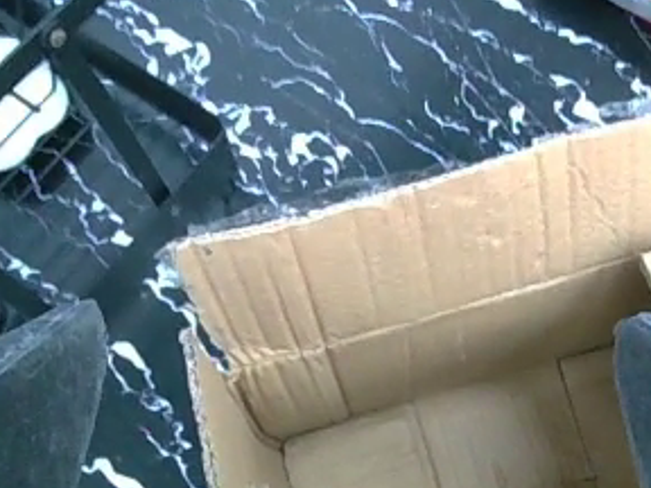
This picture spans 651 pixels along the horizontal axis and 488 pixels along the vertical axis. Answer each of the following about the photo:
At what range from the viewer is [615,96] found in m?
0.606

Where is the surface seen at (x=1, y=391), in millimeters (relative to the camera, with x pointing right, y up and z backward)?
(-41, -19, -115)

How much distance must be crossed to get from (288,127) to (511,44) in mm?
173

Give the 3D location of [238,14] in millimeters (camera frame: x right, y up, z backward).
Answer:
(-65, 173, -664)

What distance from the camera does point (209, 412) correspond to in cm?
34.4

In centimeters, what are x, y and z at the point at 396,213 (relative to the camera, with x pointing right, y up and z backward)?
(2.7, 1.2, -33.3)

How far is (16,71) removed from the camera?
37.6 centimetres

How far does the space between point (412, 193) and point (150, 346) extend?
0.298 meters

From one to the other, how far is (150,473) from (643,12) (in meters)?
0.454

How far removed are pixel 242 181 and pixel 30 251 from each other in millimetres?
151

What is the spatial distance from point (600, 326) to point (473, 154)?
0.183 metres

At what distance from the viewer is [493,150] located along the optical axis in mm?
600

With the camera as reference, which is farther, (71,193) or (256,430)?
(71,193)

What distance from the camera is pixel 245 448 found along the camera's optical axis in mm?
401

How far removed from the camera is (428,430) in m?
0.519

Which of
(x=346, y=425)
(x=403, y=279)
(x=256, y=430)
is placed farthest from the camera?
(x=346, y=425)

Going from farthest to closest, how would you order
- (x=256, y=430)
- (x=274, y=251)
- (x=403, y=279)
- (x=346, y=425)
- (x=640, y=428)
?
(x=346, y=425) → (x=256, y=430) → (x=403, y=279) → (x=274, y=251) → (x=640, y=428)

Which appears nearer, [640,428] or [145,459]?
[640,428]

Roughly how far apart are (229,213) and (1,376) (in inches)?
19.29

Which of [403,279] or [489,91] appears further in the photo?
[489,91]

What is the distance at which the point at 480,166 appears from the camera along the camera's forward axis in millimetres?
326

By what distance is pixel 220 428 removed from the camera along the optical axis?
1.173ft

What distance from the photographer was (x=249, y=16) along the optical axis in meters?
0.662
